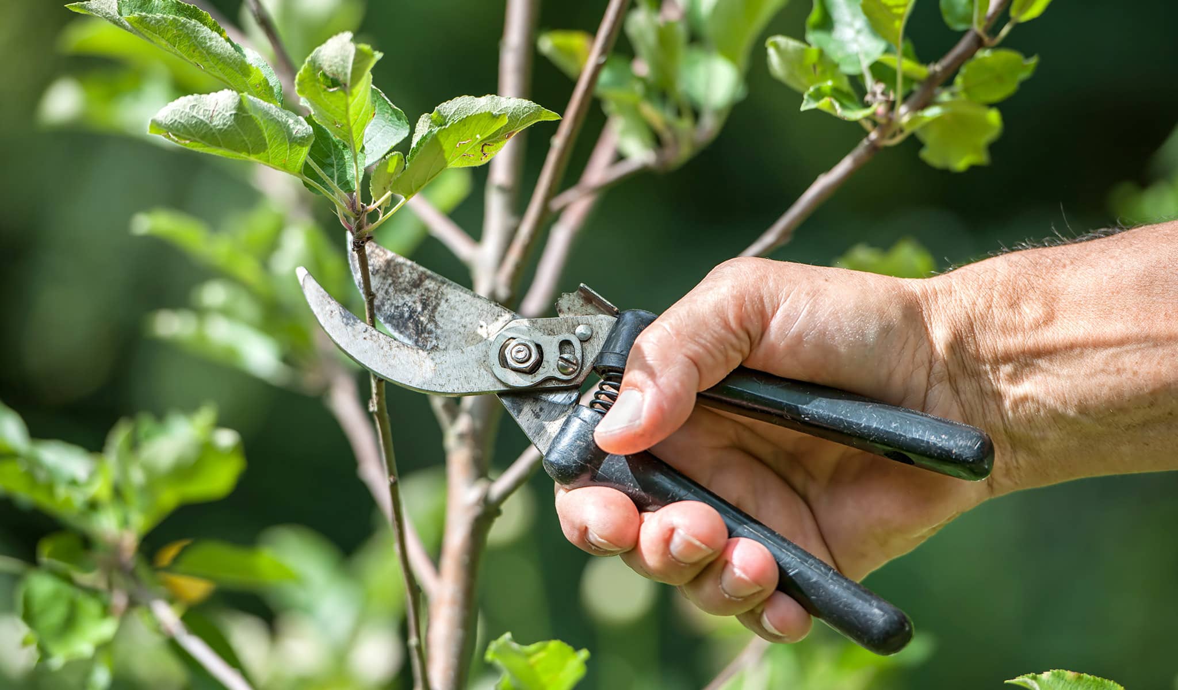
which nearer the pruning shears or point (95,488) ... the pruning shears
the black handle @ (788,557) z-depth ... 381 millimeters
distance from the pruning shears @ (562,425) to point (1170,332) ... 205 millimeters
